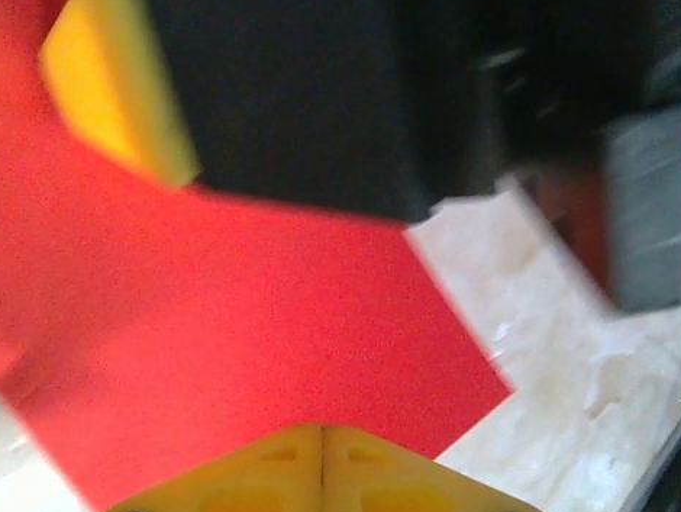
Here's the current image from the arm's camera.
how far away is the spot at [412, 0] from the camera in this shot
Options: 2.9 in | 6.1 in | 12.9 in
2.9 in
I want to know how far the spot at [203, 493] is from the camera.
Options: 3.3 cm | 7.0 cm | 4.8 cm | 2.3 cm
7.0 cm
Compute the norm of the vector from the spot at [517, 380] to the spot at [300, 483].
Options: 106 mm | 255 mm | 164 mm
164 mm
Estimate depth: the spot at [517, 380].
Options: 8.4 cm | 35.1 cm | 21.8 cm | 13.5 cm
21.8 cm
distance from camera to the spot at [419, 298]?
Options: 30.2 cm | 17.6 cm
17.6 cm
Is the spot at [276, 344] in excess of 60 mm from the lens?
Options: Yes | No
Yes
